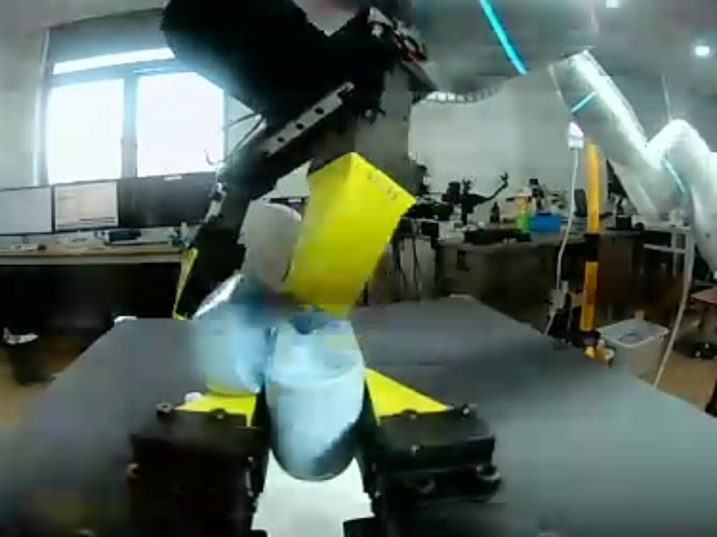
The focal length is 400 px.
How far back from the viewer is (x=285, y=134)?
0.574 feet

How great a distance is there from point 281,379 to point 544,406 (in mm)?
354

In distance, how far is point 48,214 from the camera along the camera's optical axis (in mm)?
2001

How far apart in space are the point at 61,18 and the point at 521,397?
3428 millimetres

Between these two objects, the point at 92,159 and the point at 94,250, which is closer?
the point at 94,250

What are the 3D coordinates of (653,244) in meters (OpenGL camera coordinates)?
(1.913, 0.084, -2.078)

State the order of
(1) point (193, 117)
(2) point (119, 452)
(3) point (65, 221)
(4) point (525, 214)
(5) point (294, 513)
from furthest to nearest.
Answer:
(1) point (193, 117) > (3) point (65, 221) > (4) point (525, 214) > (2) point (119, 452) > (5) point (294, 513)

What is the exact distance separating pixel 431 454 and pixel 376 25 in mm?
131

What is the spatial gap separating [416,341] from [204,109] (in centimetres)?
270.0

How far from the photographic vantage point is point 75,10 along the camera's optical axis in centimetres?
190.0

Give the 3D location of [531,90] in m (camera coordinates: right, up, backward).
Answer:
(1.516, 1.456, -2.956)

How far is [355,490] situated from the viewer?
0.257m

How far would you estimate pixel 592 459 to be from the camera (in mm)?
259

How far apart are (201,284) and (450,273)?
1.758 m

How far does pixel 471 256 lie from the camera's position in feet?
5.444

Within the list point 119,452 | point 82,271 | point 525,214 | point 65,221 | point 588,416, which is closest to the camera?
point 119,452

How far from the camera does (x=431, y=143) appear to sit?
2853mm

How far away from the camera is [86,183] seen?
208.2 centimetres

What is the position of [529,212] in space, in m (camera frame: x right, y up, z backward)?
(0.827, 0.249, -1.800)

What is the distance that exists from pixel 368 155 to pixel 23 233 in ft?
9.383

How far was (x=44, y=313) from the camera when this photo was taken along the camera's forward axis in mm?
2273

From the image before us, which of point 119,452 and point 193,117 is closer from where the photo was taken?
point 119,452
